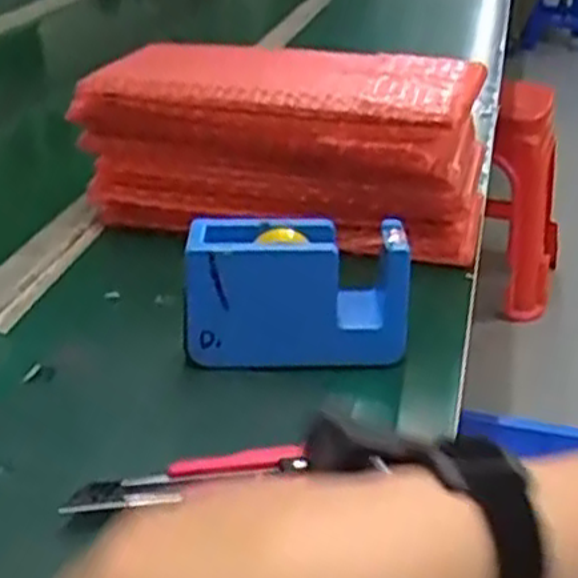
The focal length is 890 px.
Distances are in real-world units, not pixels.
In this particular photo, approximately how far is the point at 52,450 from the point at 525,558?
0.882ft

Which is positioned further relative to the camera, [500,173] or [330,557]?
[500,173]

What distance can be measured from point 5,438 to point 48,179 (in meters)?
0.259

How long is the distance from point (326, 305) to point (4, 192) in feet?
0.955

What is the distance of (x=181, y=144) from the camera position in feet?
2.132

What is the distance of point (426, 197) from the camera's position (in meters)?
0.607

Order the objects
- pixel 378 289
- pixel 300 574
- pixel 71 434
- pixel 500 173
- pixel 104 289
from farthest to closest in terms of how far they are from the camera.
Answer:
pixel 500 173 → pixel 104 289 → pixel 378 289 → pixel 71 434 → pixel 300 574

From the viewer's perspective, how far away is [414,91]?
596 mm

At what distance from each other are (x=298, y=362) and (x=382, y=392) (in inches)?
2.06

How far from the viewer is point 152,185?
0.673 metres

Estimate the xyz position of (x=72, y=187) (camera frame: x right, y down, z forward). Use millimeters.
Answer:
(-165, -78, 679)

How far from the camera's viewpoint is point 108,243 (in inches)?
26.66

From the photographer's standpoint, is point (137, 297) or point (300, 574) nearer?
point (300, 574)

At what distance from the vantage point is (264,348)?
1.703ft

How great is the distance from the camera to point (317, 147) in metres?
0.615

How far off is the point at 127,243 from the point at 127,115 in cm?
9.6

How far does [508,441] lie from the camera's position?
1.079m

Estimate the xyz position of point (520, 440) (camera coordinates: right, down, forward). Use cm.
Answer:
(28.3, 18.5, 108.0)

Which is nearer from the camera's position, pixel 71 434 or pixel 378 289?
pixel 71 434

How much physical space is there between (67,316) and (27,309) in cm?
2.7

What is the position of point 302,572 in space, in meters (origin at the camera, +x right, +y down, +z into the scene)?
(0.004, 0.080, 0.252)

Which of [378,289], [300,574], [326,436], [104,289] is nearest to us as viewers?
[300,574]

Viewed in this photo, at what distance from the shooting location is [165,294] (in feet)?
1.982
